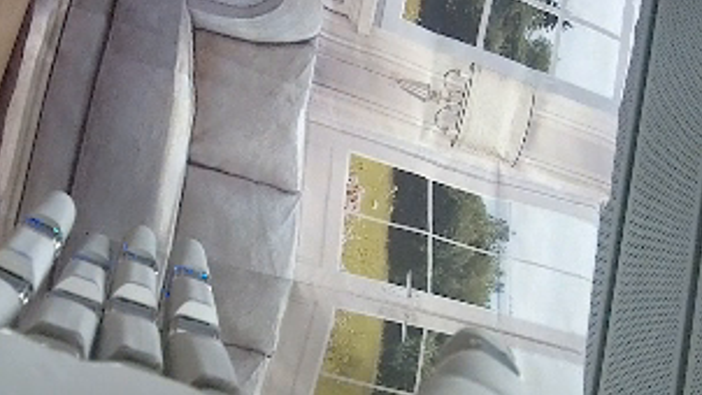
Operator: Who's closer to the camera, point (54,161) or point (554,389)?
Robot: Point (54,161).
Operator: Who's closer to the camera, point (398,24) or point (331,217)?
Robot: Point (331,217).
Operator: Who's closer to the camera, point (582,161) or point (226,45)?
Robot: Point (226,45).
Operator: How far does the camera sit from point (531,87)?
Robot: 84.4 cm.
